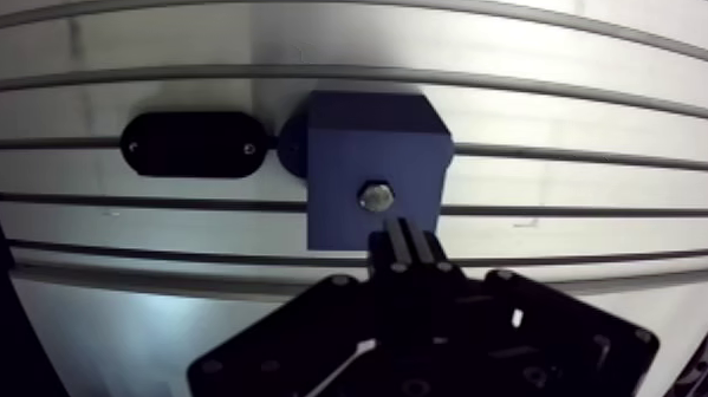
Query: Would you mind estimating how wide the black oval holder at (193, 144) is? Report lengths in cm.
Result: Looks like 4.4 centimetres.
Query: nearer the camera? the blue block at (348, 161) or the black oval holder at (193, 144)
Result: That's the blue block.
